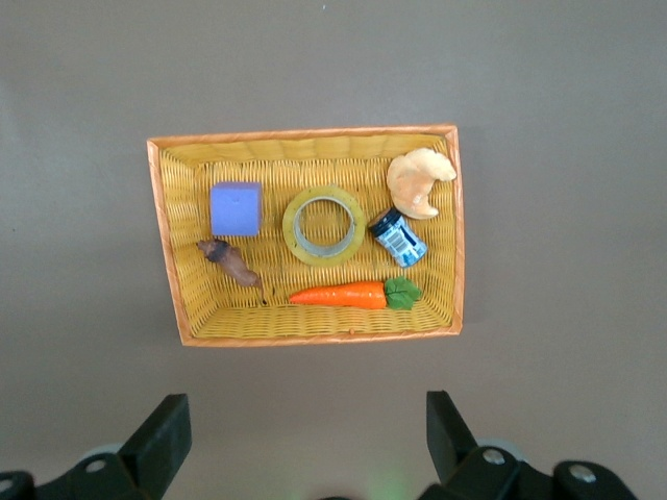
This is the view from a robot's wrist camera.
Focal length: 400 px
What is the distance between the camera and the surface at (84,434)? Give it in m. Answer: The depth is 0.655 m.
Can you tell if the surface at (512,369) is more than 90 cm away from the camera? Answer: no
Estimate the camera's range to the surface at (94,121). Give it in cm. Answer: The camera is 56.0 cm from the surface at (94,121).
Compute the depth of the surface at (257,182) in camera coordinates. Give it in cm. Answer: Maybe 56.3 cm.
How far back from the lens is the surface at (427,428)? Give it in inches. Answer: Looks like 5.8 in.
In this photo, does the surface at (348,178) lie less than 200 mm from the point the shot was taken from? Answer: no
